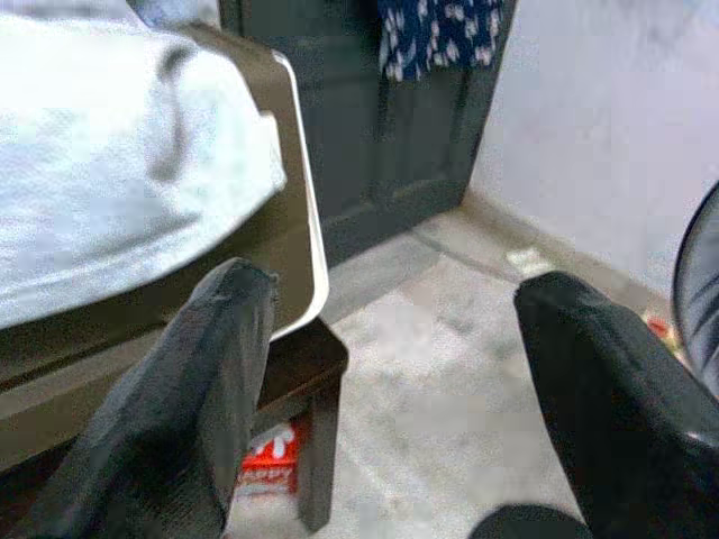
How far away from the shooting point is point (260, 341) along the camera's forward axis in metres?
0.091

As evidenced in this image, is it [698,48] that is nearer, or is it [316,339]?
[316,339]

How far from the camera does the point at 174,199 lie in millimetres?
231

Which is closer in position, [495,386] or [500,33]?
[495,386]

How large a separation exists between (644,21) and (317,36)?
731 mm

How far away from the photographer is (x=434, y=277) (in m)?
1.215

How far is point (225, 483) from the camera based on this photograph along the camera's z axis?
7.0cm

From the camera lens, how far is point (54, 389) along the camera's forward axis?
0.261 meters

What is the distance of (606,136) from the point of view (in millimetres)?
1129

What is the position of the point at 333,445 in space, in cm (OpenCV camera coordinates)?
(-3.0, 23.0, 59.3)

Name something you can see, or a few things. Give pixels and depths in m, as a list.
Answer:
- dark door (383,124): 1.072 m
- small red packet (269,458): 0.706 m

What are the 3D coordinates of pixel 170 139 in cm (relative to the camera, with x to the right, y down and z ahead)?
(-9.2, -6.4, 22.5)

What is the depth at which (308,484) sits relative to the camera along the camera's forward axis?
0.640 meters

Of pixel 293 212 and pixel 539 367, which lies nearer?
pixel 539 367

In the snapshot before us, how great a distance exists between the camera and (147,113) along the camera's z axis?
21.9cm

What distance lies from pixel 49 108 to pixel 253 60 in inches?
5.20

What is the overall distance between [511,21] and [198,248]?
1242mm

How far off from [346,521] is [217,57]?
73.0 centimetres
